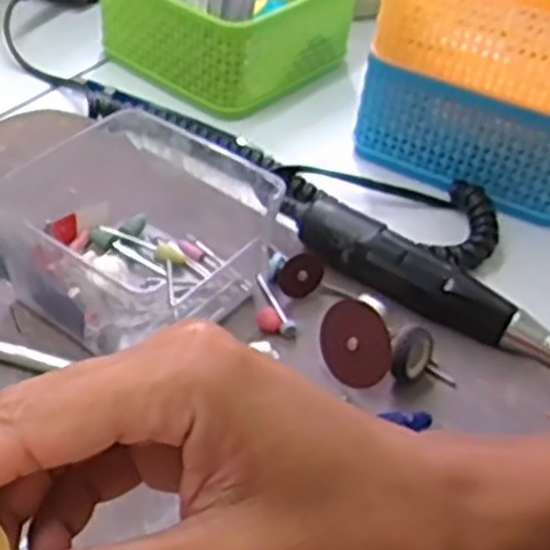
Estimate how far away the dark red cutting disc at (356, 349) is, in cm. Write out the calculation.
Edges: (355, 298), (355, 389)
Real size ~ 3.8 cm
Size in pixels = 389 - 298 = 91 px
Focal length ~ 810 px
Distance from the camera = focal length * real size / size in pixels = 810 * 3.8 / 91 = 33.8 cm
